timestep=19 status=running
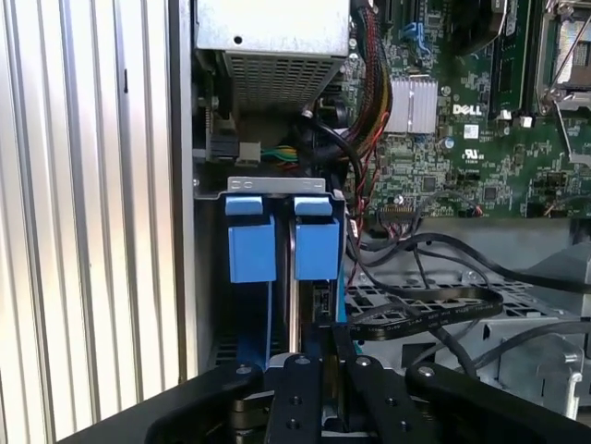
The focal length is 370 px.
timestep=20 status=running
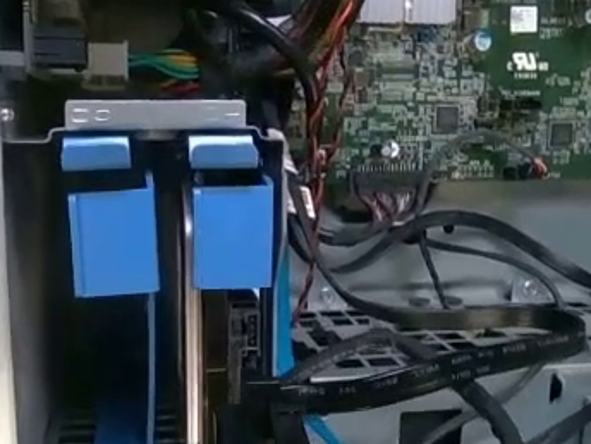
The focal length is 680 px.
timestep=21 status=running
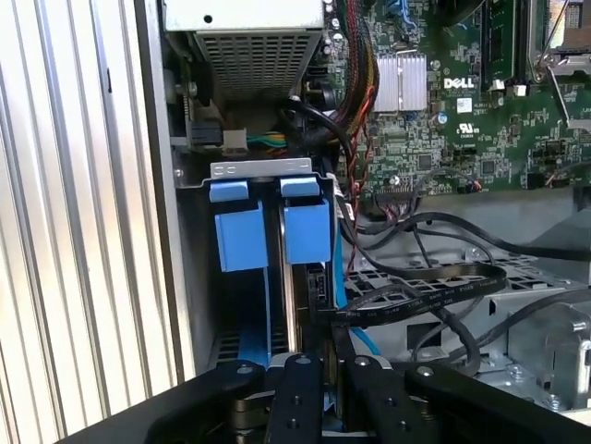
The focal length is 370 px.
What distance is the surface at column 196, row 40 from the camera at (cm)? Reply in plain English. Relative to the camera, the surface at column 196, row 40 sits at a depth of 14.8 centimetres.
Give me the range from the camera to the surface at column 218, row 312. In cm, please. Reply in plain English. The z-distance from the camera to the surface at column 218, row 312 is 25.9 centimetres.
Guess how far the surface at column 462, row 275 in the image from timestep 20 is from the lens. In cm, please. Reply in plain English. Measured from the camera, the surface at column 462, row 275 in the image from timestep 20 is 35.2 centimetres away.
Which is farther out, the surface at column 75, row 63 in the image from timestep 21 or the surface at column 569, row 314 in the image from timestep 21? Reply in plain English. Between the surface at column 75, row 63 in the image from timestep 21 and the surface at column 569, row 314 in the image from timestep 21, the object deeper in the scene is the surface at column 75, row 63 in the image from timestep 21.
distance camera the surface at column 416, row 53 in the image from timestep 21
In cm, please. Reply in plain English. The distance between the lens and the surface at column 416, row 53 in the image from timestep 21 is 29.1 centimetres.
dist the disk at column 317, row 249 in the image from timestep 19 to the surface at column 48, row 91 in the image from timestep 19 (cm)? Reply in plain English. The vector from the disk at column 317, row 249 in the image from timestep 19 to the surface at column 48, row 91 in the image from timestep 19 has a length of 26.2 centimetres.
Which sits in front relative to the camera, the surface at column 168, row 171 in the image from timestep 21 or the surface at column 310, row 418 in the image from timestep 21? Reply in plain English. Of the surface at column 168, row 171 in the image from timestep 21 and the surface at column 310, row 418 in the image from timestep 21, the one in front from the camera's view is the surface at column 310, row 418 in the image from timestep 21.
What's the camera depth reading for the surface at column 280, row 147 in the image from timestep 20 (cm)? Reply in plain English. The surface at column 280, row 147 in the image from timestep 20 lies at roughly 17.2 centimetres from the camera.
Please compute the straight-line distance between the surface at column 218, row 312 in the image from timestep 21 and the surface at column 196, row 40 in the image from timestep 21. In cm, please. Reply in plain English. Going straight from the surface at column 218, row 312 in the image from timestep 21 to the surface at column 196, row 40 in the image from timestep 21 covers 17.6 centimetres.
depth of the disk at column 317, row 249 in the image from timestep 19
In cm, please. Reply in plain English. Relative to the camera, the disk at column 317, row 249 in the image from timestep 19 sits at a depth of 16.9 centimetres.
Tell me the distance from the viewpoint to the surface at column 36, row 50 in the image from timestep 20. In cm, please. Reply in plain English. From where the picture was taken, the surface at column 36, row 50 in the image from timestep 20 is about 16.6 centimetres away.
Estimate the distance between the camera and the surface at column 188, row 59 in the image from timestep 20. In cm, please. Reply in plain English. From where the picture was taken, the surface at column 188, row 59 in the image from timestep 20 is about 23.8 centimetres away.
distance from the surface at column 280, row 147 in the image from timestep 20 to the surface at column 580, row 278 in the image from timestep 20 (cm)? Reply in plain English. The straight-line distance between the surface at column 280, row 147 in the image from timestep 20 and the surface at column 580, row 278 in the image from timestep 20 is 22.4 centimetres.
